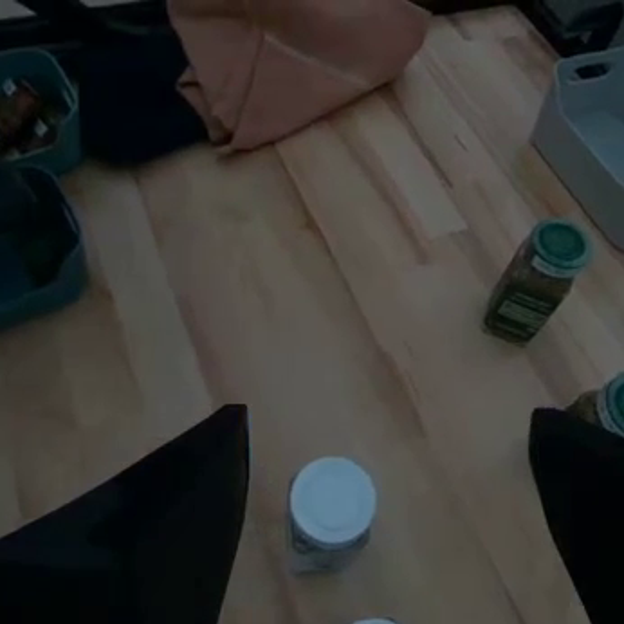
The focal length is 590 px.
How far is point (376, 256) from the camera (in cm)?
52.1
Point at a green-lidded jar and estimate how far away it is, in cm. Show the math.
Position in the image: (552, 255)
Endpoints: (508, 264), (563, 298)
Apparent size = √((563 − 508)² + (298 − 264)²) = 65 px
Physical size ≈ 4.7 cm
Depth = focal length × physical size / apparent size = 590 × 4.7 / 65 = 42.7 cm
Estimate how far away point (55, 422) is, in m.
0.41
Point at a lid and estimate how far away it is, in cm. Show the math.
Position in the image: (332, 487)
Endpoints: (291, 502), (376, 502)
Apparent size = 376 − 291 = 85 px
Physical size ≈ 4.4 cm
Depth = focal length × physical size / apparent size = 590 × 4.4 / 85 = 30.5 cm
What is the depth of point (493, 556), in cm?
40.4
